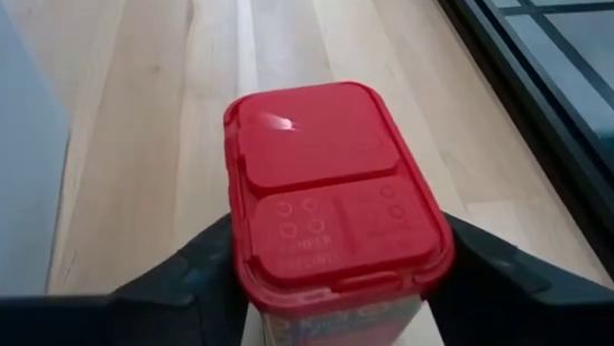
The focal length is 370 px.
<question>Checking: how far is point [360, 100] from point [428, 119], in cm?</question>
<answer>Roughly 13.2 centimetres.</answer>
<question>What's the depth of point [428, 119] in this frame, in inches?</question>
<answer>8.6 inches or so.</answer>
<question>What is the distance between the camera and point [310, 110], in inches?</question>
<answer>Approximately 3.9 inches.</answer>
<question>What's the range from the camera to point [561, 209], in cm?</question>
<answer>Its depth is about 18.9 centimetres.</answer>
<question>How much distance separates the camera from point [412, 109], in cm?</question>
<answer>22.3 centimetres from the camera.</answer>
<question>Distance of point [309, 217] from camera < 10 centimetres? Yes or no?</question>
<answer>yes</answer>
